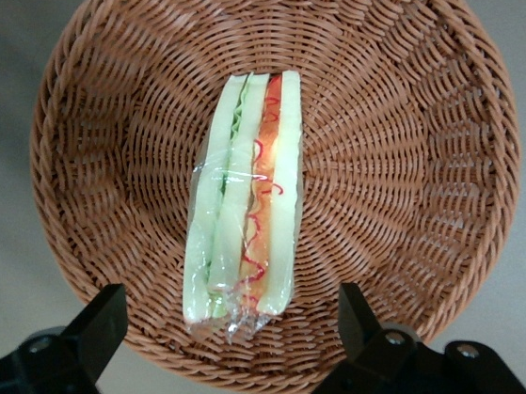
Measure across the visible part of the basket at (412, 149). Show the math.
True span ≈ 29.2 cm
Edges: (32, 167), (518, 167)
Apparent span = 518 − 32 = 486 px
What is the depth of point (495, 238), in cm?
22.4
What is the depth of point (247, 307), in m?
0.155
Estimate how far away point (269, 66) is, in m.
0.244
